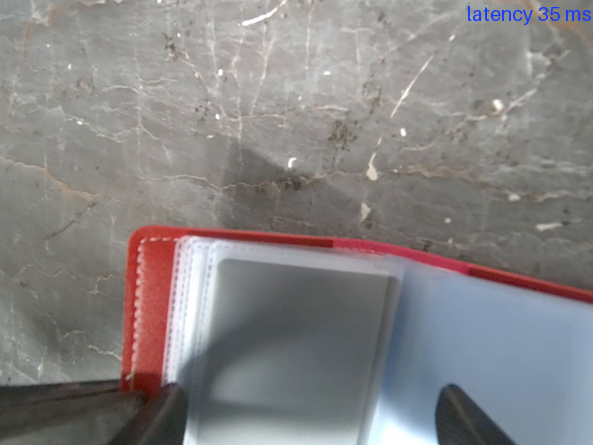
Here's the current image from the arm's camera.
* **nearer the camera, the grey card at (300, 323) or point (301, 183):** The grey card at (300, 323).
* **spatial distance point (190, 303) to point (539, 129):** 0.11 meters.
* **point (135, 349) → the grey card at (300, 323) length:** 0.05 meters.
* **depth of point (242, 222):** 0.13 meters.
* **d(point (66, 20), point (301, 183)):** 0.12 meters.
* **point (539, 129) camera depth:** 0.09 meters.
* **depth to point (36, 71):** 0.15 meters.
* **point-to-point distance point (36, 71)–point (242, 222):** 0.12 meters.
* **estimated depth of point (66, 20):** 0.14 meters.
